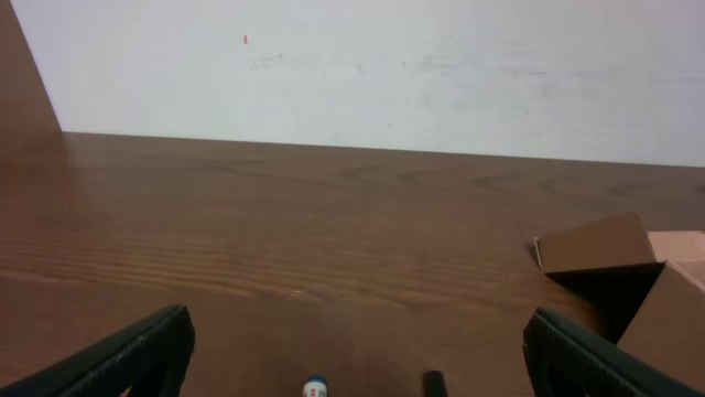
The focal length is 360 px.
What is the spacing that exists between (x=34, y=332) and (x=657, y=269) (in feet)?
1.555

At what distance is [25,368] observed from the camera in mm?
258

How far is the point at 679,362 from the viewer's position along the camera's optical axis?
0.208 m

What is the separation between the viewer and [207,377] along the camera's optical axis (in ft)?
0.843

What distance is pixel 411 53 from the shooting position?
1.758 feet

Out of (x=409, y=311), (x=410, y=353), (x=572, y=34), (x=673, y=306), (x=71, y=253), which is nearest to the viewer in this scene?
(x=673, y=306)

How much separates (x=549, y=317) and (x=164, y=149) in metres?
0.644

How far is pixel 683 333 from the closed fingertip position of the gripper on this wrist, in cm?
22.6

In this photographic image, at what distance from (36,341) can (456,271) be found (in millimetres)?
364

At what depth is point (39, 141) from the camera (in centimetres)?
61.3

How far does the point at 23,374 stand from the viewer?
0.834 ft

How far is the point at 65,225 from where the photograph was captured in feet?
1.346

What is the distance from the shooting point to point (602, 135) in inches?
22.85

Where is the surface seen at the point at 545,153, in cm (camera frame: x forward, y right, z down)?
(60.4, 32.3, -7.7)

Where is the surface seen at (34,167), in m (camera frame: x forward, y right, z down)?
(0.533, -0.483, -0.048)

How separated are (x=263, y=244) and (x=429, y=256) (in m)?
0.179

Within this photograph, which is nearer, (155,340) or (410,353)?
(155,340)

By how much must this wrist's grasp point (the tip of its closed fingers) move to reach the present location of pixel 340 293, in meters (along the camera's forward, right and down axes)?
(0.236, -0.012, 0.054)

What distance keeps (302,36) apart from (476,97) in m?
0.284

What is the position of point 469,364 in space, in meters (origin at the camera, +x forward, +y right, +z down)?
(0.272, 0.088, 0.127)

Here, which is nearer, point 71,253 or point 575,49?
point 71,253

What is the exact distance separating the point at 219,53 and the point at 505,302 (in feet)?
1.737

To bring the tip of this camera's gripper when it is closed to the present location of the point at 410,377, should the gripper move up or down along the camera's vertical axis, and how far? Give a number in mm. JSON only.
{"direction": "down", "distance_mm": 98}

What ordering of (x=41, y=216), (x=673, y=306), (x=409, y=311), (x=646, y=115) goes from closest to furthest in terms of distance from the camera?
1. (x=673, y=306)
2. (x=409, y=311)
3. (x=41, y=216)
4. (x=646, y=115)

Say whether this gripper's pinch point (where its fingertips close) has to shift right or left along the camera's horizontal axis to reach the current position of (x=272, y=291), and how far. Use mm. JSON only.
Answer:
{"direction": "left", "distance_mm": 76}

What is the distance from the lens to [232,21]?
0.533m

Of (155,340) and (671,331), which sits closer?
(155,340)
